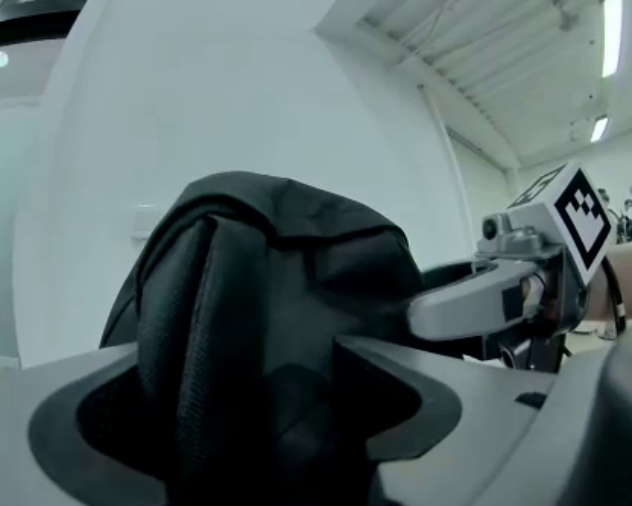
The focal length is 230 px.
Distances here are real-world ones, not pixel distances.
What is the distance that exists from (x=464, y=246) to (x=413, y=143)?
0.799 metres

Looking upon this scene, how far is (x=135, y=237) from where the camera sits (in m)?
0.482

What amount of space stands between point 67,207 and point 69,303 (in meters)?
0.260

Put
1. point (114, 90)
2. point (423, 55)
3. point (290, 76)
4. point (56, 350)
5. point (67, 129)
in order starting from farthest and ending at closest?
point (423, 55) > point (290, 76) > point (114, 90) > point (67, 129) > point (56, 350)

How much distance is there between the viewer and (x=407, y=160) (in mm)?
1283

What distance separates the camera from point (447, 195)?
1.550 meters

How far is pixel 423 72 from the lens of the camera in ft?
5.113

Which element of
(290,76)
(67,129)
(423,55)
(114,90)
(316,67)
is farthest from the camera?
(423,55)

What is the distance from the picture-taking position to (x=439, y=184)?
1.500 meters

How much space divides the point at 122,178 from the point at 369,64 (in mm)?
1601

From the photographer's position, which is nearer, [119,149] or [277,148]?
[119,149]

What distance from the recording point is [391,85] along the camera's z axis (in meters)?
1.375

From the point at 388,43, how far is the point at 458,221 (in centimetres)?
133.4

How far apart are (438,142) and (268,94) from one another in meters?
1.441

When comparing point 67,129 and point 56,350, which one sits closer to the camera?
point 56,350

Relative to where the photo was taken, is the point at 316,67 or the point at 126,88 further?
the point at 316,67

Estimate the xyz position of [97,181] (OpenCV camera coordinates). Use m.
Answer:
(-0.582, -0.194, 0.423)

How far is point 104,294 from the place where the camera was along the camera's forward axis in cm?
42.0

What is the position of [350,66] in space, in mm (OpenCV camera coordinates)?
(259, -1072, 1130)

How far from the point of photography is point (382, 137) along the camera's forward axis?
1165 mm

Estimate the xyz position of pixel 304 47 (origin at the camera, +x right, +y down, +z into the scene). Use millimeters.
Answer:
(4, -1052, 942)

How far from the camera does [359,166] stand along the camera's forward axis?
39.99 inches

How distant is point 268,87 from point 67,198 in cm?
83.0
